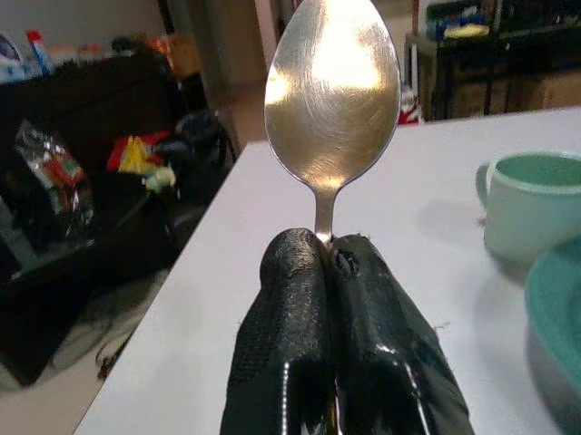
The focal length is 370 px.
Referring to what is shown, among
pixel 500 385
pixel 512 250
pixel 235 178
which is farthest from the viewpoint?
pixel 235 178

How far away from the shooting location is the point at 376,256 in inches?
3.33

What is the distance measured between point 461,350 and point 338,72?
0.226 metres

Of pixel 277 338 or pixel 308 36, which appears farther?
pixel 308 36

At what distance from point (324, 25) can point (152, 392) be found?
26.8cm

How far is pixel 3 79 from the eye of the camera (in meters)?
1.394

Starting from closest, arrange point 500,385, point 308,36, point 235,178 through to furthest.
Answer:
point 308,36 → point 500,385 → point 235,178

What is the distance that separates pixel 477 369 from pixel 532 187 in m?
0.141

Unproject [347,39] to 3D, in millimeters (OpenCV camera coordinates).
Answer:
(17, -57, 117)

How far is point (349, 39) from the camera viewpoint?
117 mm

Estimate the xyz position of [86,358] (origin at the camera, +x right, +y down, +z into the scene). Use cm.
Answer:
(-64.9, 43.8, 114.1)

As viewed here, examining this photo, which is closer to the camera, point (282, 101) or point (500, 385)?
point (282, 101)

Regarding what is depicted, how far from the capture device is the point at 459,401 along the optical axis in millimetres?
62

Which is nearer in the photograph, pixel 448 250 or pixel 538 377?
pixel 538 377

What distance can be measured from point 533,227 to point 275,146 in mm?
260

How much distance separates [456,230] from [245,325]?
1.167 ft

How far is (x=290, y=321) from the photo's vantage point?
0.209 feet

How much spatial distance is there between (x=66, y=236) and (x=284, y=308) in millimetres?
1238

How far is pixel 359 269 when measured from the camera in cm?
7.8

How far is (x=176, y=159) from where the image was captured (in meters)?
1.231

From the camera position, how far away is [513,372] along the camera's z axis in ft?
0.787

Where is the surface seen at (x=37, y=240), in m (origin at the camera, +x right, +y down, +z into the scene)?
(-0.771, 0.068, 1.096)

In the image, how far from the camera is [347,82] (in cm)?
11.7
